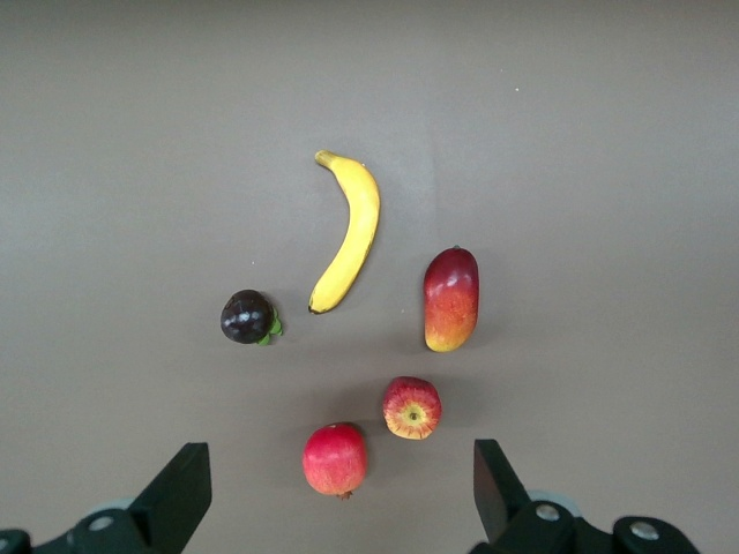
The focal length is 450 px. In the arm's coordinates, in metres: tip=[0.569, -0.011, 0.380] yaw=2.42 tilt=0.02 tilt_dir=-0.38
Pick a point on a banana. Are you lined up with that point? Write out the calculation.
Banana: at (349, 236)
Where the gripper would land: (372, 302)
Gap right in the picture ≈ -0.025 m
Gap up in the picture ≈ 0.081 m
Picture right, in the arm's axes = (cos(yaw), sin(yaw)) = (cos(2.42), sin(2.42)) = (-0.751, 0.661)
Picture up, in the arm's axes = (-sin(yaw), cos(yaw)) = (-0.661, -0.751)
Move = gap right * picture right + gap up * picture up = -0.025 * (-0.751, 0.661) + 0.081 * (-0.661, -0.751) = (-0.035, -0.077) m
Goal = tip + move = (0.569, -0.011) + (-0.035, -0.077) = (0.534, -0.088) m
Distance to move = sqrt((-0.035)^2 + (-0.077)^2) = 0.085 m
Lined up (within 0.02 m)? 0.085 >= 0.02, so no
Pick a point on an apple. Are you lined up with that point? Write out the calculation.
Apple: at (413, 406)
Where the gripper would land: (372, 302)
Gap right in the picture ≈ 0.045 m
Gap up in the picture ≈ -0.111 m
Picture right, in the arm's axes = (cos(yaw), sin(yaw)) = (cos(2.42), sin(2.42)) = (-0.751, 0.661)
Picture up, in the arm's axes = (-sin(yaw), cos(yaw)) = (-0.661, -0.751)
Move = gap right * picture right + gap up * picture up = 0.045 * (-0.751, 0.661) + (-0.111) * (-0.661, -0.751) = (0.040, 0.113) m
Goal = tip + move = (0.569, -0.011) + (0.040, 0.113) = (0.609, 0.102) m
Distance to move = sqrt(0.040^2 + 0.113^2) = 0.120 m
Lined up (within 0.02 m)? 0.120 >= 0.02, so no
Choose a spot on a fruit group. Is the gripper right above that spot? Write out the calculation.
Fruit group: at (337, 456)
Where the gripper would land: (372, 302)
Gap right in the picture ≈ -0.041 m
Gap up in the picture ≈ -0.167 m
Picture right, in the arm's axes = (cos(yaw), sin(yaw)) = (cos(2.42), sin(2.42)) = (-0.751, 0.661)
Picture up, in the arm's axes = (-sin(yaw), cos(yaw)) = (-0.661, -0.751)
Move = gap right * picture right + gap up * picture up = -0.041 * (-0.751, 0.661) + (-0.167) * (-0.661, -0.751) = (0.141, 0.098) m
Goal = tip + move = (0.569, -0.011) + (0.141, 0.098) = (0.710, 0.087) m
Distance to move = sqrt(0.141^2 + 0.098^2) = 0.172 m
Lined up (within 0.02 m)? 0.172 >= 0.02, so no
